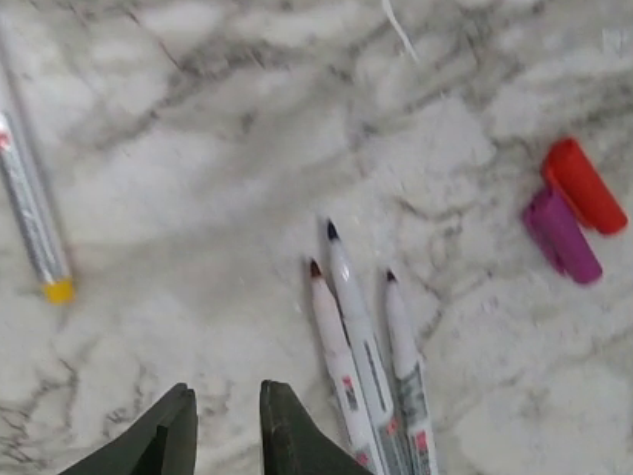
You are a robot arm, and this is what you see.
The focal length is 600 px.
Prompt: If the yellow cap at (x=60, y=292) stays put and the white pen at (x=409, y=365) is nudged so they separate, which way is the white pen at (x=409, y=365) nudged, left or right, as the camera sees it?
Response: right

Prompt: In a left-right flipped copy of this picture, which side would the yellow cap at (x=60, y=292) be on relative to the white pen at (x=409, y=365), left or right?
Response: right

